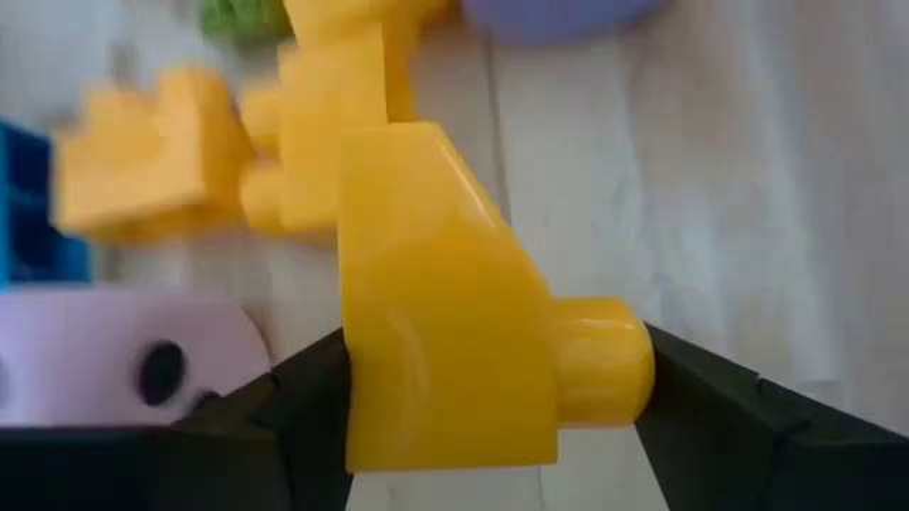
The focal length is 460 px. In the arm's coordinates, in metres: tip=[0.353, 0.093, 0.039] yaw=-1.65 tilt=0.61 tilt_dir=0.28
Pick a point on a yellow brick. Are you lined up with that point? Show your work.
Yellow brick: at (446, 354)
Going straight down, the gripper lands at: (500, 335)
Gap right in the picture ≈ -0.006 m
Gap up in the picture ≈ -0.004 m
Picture right, in the arm's axes = (cos(yaw), sin(yaw)) = (cos(-1.65), sin(-1.65)) = (-0.079, -0.997)
Picture up, in the arm's axes = (-sin(yaw), cos(yaw)) = (0.997, -0.079)
Move = gap right × picture right + gap up × picture up = -0.006 × (-0.079, -0.997) + (-0.004) × (0.997, -0.079) = (-0.004, 0.006) m
New position = tip + move = (0.353, 0.093) + (-0.004, 0.006) = (0.349, 0.099) m
Length of the move = √((-0.004)² + 0.006²) = 0.007 m
Lined up (within 0.02 m)? 0.007 < 0.02, so yes
